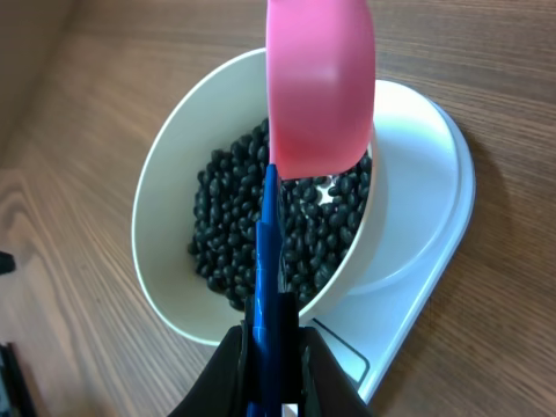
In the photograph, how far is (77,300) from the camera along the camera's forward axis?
45.9 cm

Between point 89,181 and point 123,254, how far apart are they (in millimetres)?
151

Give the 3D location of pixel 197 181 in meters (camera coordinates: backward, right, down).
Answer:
(-0.252, -0.054, -0.018)

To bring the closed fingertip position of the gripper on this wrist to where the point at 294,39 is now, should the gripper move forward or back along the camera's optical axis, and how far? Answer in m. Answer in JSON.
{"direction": "forward", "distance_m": 0.020}

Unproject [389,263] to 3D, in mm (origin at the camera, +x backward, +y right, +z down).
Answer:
(-208, 62, 30)

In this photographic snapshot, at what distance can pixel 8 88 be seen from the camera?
2.374 feet

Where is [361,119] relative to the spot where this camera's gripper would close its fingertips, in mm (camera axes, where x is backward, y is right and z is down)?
(-28, 28, -64)

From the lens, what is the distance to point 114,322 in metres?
0.41

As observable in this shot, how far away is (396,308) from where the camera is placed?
215 mm

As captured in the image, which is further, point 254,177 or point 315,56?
point 254,177

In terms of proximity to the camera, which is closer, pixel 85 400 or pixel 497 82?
pixel 497 82

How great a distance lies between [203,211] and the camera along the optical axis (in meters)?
0.25

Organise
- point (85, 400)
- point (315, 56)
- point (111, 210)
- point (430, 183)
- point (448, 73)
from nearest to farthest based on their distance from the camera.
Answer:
point (315, 56) < point (430, 183) < point (448, 73) < point (85, 400) < point (111, 210)

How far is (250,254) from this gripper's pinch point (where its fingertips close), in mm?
137

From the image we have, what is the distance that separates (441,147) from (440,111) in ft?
0.10

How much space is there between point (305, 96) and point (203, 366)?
0.27 m

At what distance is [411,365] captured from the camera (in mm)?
225

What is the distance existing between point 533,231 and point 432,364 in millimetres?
94

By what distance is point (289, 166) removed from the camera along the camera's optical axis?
13.4cm

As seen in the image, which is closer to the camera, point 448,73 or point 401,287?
point 401,287

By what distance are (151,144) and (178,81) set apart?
3.21 inches

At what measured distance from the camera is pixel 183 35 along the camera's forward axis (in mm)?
467

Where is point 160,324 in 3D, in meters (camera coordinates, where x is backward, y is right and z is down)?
(-0.361, -0.113, 0.112)

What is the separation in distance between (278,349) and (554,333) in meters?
0.18

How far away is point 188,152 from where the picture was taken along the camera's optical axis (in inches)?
9.63

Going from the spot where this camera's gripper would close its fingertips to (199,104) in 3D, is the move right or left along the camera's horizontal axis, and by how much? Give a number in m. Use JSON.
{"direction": "left", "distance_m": 0.049}

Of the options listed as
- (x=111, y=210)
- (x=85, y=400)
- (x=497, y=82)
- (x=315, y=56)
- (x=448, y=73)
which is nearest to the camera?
(x=315, y=56)
